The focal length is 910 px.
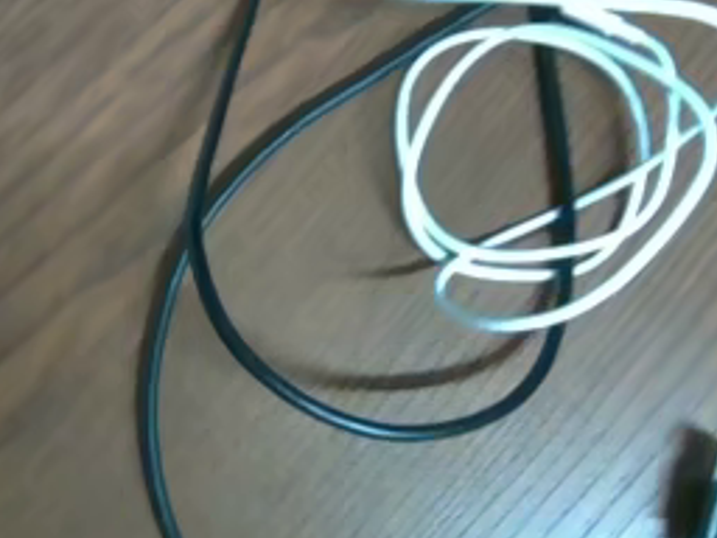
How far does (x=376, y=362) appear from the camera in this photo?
278mm

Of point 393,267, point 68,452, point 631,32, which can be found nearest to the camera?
point 68,452

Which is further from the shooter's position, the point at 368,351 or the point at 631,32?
the point at 631,32

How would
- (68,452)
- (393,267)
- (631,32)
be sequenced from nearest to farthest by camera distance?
(68,452), (393,267), (631,32)

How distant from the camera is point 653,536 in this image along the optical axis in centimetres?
27.5

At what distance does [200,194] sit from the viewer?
0.282 metres

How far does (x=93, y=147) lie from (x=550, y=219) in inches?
5.70

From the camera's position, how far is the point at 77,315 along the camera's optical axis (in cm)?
27.2

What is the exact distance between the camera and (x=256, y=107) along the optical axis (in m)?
0.290

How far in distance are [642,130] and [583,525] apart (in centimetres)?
12.4

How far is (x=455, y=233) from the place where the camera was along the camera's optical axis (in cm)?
28.8

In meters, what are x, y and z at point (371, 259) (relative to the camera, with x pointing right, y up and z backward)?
(0.003, 0.003, -0.284)

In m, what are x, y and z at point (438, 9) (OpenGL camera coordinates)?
(0.025, 0.084, -0.302)

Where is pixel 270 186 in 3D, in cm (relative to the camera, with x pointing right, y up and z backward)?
(-2.8, 2.6, -28.5)

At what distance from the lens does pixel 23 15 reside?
0.949 feet

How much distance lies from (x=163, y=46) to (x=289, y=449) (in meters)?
0.134

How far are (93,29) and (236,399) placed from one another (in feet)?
0.421

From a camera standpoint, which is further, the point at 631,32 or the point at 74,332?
the point at 631,32

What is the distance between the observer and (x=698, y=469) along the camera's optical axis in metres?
0.280

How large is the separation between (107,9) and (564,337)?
0.178 meters

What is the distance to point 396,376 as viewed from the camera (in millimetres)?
277

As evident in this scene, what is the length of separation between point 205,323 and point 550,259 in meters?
0.108
